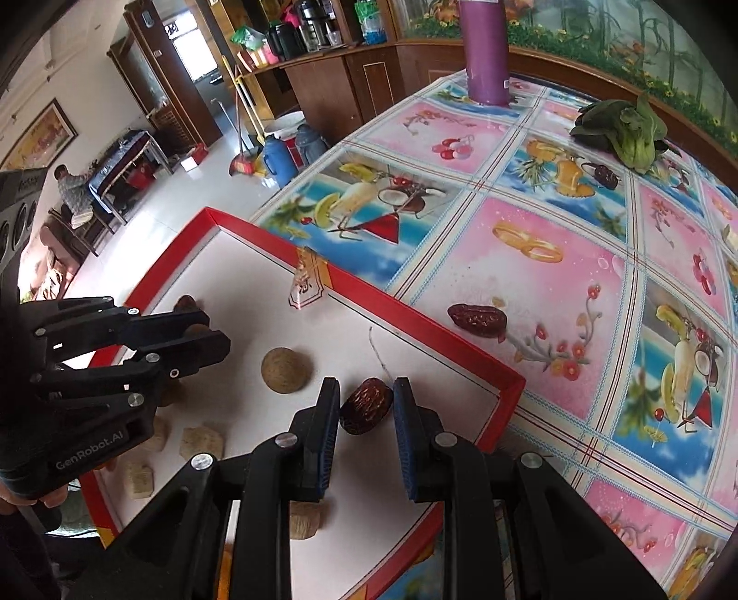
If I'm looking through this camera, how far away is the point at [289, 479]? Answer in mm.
68 millimeters
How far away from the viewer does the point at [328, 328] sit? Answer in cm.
15.8 centimeters
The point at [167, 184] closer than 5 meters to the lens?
yep
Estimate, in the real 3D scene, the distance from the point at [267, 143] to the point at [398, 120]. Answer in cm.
138.0 centimeters
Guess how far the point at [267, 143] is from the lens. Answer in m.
1.306 meters
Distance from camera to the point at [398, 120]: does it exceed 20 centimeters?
yep
